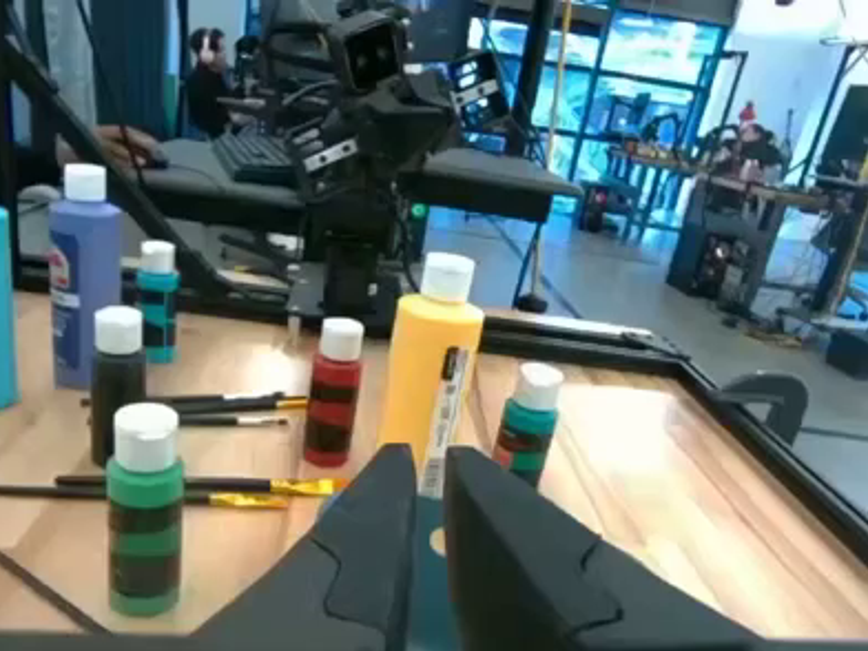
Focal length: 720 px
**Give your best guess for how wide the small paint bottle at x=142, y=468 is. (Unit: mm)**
31 mm

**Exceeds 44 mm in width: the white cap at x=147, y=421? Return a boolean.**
False

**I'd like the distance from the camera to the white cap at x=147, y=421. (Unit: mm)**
309 mm

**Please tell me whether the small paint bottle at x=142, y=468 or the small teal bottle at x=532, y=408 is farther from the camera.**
The small teal bottle

